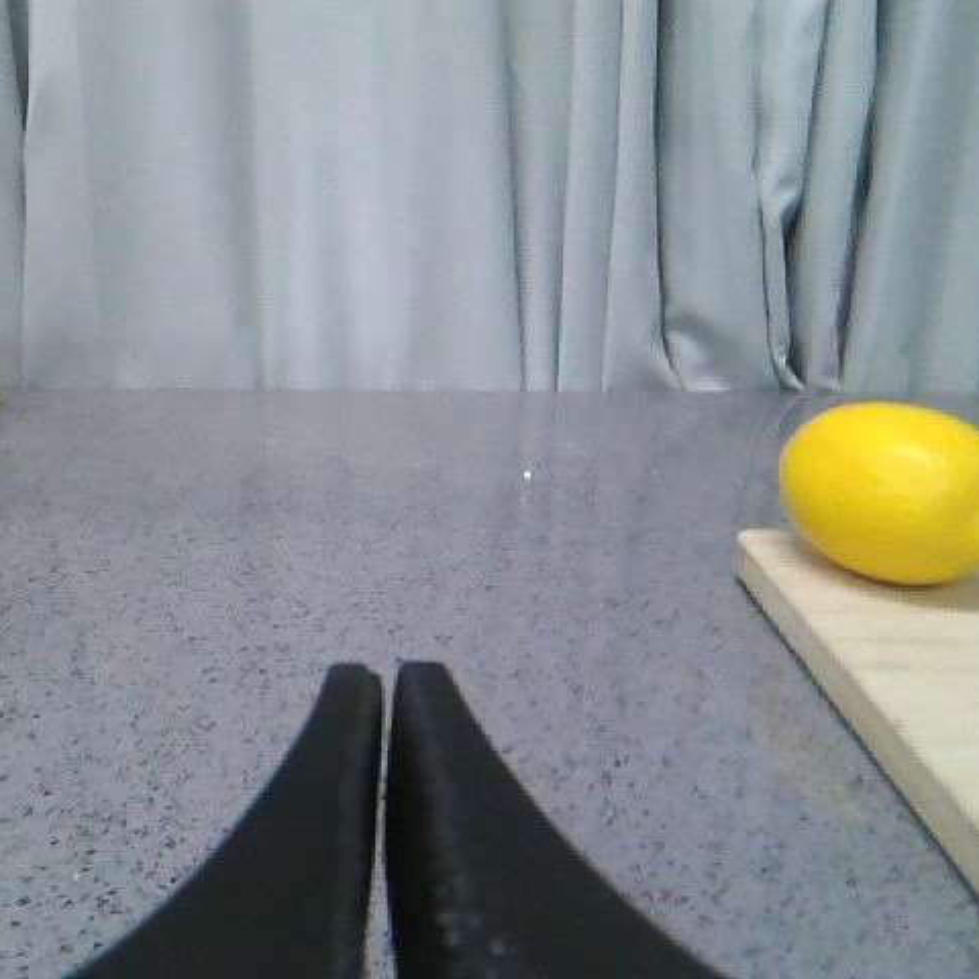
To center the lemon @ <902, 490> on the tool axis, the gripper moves 181 millimeters to the right and 64 millimeters down.
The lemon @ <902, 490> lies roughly 295 millimeters from the fingertips.
